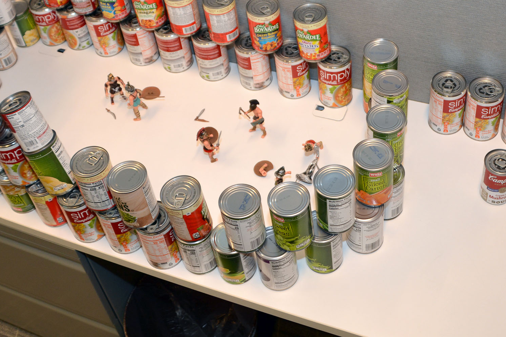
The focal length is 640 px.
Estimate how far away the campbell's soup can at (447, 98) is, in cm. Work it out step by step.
Edge pixels: (449, 70), (445, 134)
Physical size ≈ 15.9 cm
Size in pixels = √((449 − 445)² + (134 − 70)²) = 64 px
Distance from the camera = focal length × physical size / size in pixels = 640 × 15.9 / 64 = 159.0 cm
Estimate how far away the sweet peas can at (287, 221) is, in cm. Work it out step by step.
Edge pixels: (288, 182), (293, 251)
Physical size ≈ 14.0 cm
Size in pixels = √((293 − 288)² + (251 − 182)²) = 69 px
Distance from the camera = focal length × physical size / size in pixels = 640 × 14.0 / 69 = 129.9 cm
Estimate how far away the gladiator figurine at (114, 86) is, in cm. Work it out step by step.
Edge pixels: (109, 73), (113, 104)
Physical size ≈ 8.7 cm
Size in pixels = √((113 − 109)² + (104 − 73)²) = 31 px
Distance from the camera = focal length × physical size / size in pixels = 640 × 8.7 / 31 = 179.6 cm
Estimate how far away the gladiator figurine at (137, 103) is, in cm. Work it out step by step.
Edge pixels: (127, 82), (140, 119)
Physical size ≈ 10.6 cm
Size in pixels = √((140 − 127)² + (119 − 82)²) = 39 px
Distance from the camera = focal length × physical size / size in pixels = 640 × 10.6 / 39 = 173.9 cm
